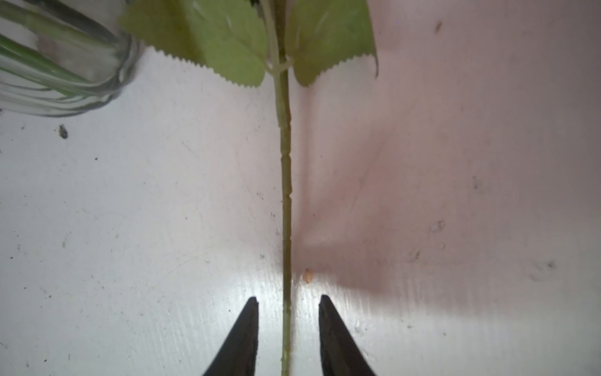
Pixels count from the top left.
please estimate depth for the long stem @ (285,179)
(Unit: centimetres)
10.7
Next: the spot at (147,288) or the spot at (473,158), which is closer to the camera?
spot at (473,158)
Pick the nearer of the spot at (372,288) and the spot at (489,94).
spot at (489,94)
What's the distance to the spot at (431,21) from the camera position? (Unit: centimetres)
8.4
